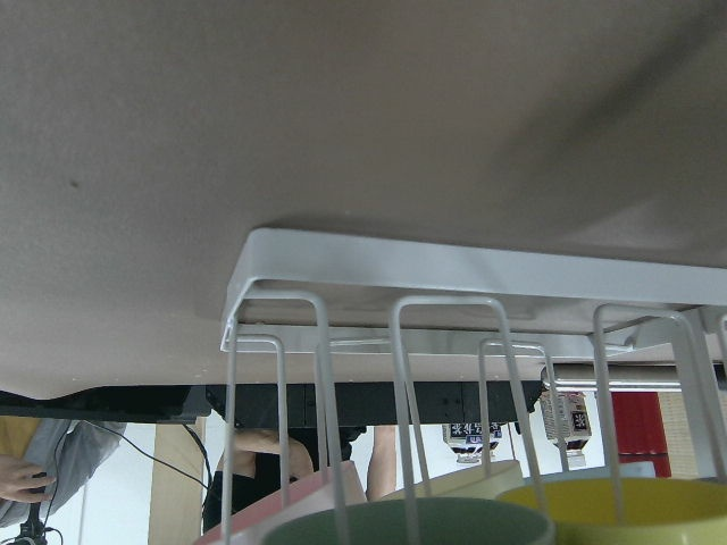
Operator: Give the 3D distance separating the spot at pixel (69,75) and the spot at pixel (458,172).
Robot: 7.5 centimeters
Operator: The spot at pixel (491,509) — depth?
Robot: 15.8 centimeters
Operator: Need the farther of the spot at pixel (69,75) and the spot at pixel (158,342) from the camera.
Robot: The spot at pixel (158,342)
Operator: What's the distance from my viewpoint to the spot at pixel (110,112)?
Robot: 9.1 centimeters
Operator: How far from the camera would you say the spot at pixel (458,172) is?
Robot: 11.6 centimeters
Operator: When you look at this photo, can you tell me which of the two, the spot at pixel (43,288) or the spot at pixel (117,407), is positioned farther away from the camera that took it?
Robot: The spot at pixel (117,407)
